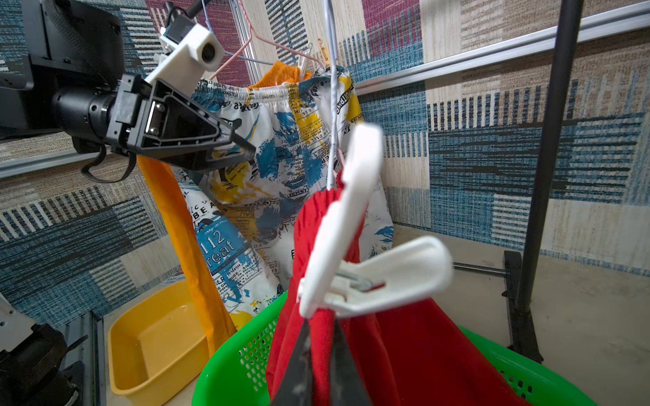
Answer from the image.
Are the camera and the point at x=77, y=250 more than 30 cm apart? Return a boolean. -> True
Which is further into the scene, the point at x=229, y=86 or the point at x=430, y=150? -> I'd go with the point at x=430, y=150.
Out of the point at x=183, y=289 and the point at x=254, y=371, which is closer in? -> The point at x=254, y=371, by the look of it.
Camera-to-point at x=162, y=83 range? -> Approximately 22.0 cm.
distance from camera to the point at x=299, y=112? -> I'd estimate 45.8 cm.
Work out how far the point at x=77, y=250 is from the point at x=229, y=86. -> My estimate is 65.0 cm.
